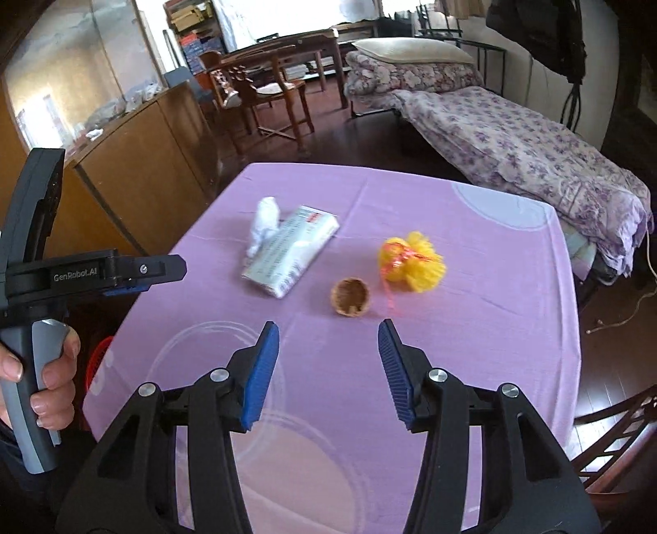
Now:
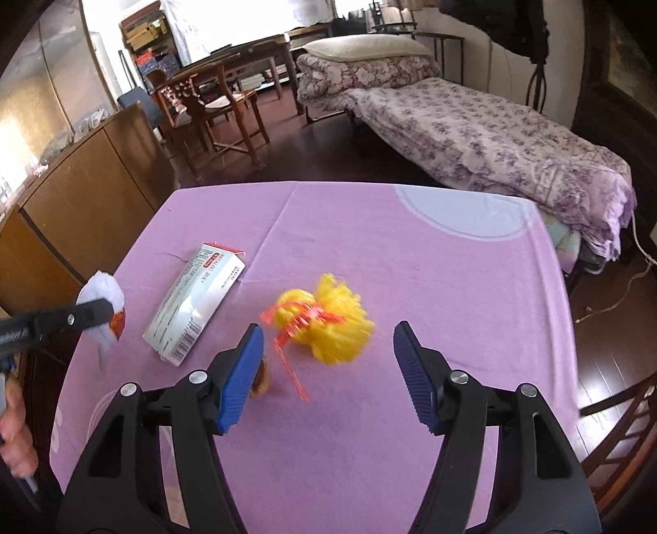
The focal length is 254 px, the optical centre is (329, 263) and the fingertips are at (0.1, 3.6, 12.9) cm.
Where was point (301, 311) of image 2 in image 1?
[404, 249]
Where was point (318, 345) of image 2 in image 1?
[411, 276]
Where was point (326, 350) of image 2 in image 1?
[417, 279]
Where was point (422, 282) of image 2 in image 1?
[472, 251]
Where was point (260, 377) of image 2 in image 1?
[363, 299]
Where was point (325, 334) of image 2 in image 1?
[418, 268]
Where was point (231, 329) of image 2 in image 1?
[331, 271]
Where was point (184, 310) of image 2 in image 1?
[292, 252]
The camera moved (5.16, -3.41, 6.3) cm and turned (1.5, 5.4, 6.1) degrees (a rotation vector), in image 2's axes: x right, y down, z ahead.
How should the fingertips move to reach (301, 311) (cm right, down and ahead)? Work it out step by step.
Match in image 1: (404, 249)
Lens distortion: small
With the camera's turn undone = (404, 249) rotated by (-1.5, -5.4, -6.1) degrees = (377, 249)
Disparity in x = 377 - 301 = 76 px
Pixels from centre = 377 - 329 = 48 px
Depth = (focal length · move right - pixels from centre · move ahead) / disparity = (254 · 5.16 - 48 · 6.3) / 76 = (1310.64 - 302.4) / 76 = 1008.24 / 76 = 13.3 cm
Right of the camera = (x - centre x) · depth / focal length = (301 - 329) · 13.3 / 254 = -1.5 cm
Down from the camera = (y - centre y) · depth / focal length = (311 - 263) · 13.3 / 254 = 2.5 cm
From the fingertips = (right, down, depth) - fingertips = (-1.5, 2.5, 13.3) - (0.1, 3.6, 12.9) = (-1.6, -1.1, 0.4) cm
Would closing now pinch that exact spot? maybe
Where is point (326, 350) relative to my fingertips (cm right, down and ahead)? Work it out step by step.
Match in image 1: (417, 279)
Lens distortion: small
With the camera's turn undone = (417, 279) rotated by (-1.5, -5.4, -6.1) degrees = (393, 277)
Disparity in y = 277 - 350 = -73 px
Pixels from centre = 277 - 263 = 14 px
Depth = (focal length · move down - pixels from centre · move ahead) / disparity = (254 · (-3.41) - 14 · 6.3) / (-73) = (-866.14 - 88.2) / (-73) = -954.34 / (-73) = 13.1 cm
Right of the camera ≈ -0.2 cm
Down from the camera ≈ 4.7 cm
From the fingertips = (right, down, depth) - fingertips = (-0.2, 4.7, 13.1) - (0.1, 3.6, 12.9) = (-0.3, 1.1, 0.2) cm
Would closing now pinch that exact spot? maybe
